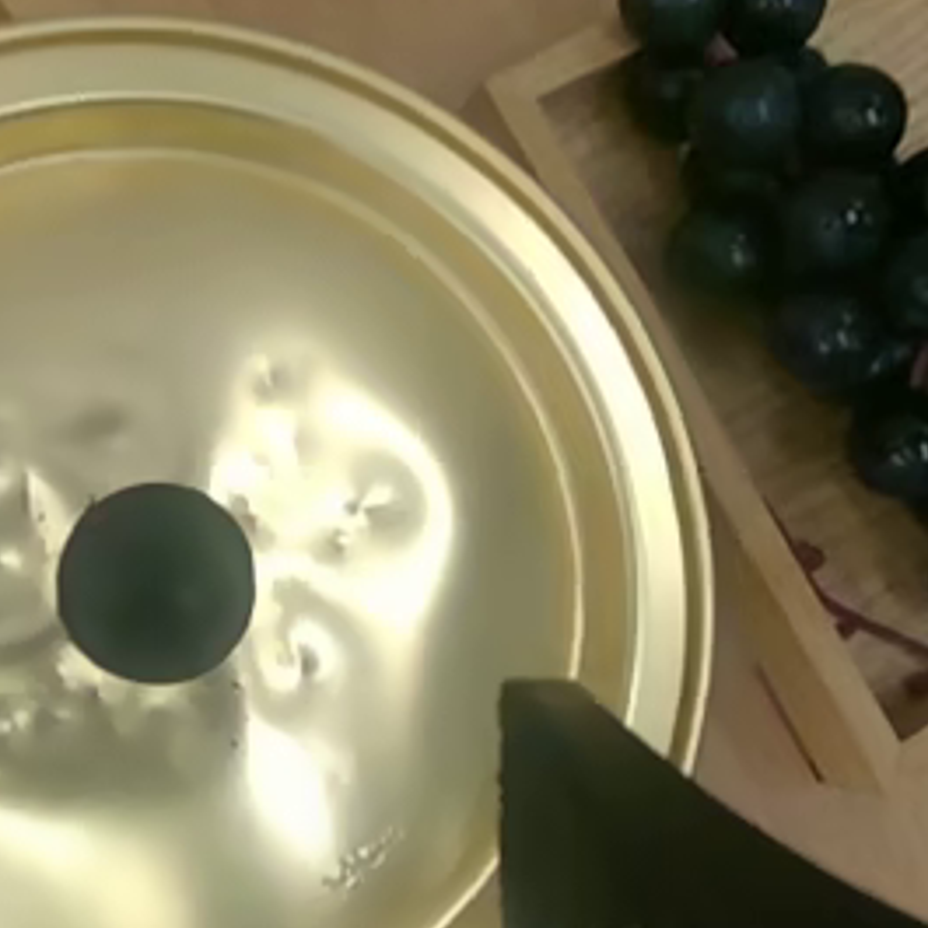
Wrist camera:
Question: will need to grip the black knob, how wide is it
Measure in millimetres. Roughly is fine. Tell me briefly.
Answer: Something like 25 millimeters.

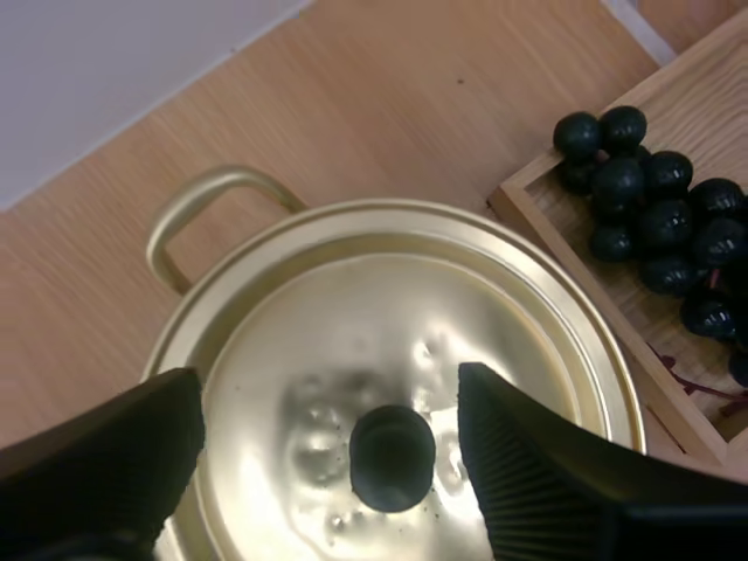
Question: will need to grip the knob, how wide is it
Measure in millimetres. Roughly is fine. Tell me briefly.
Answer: Something like 24 millimeters.

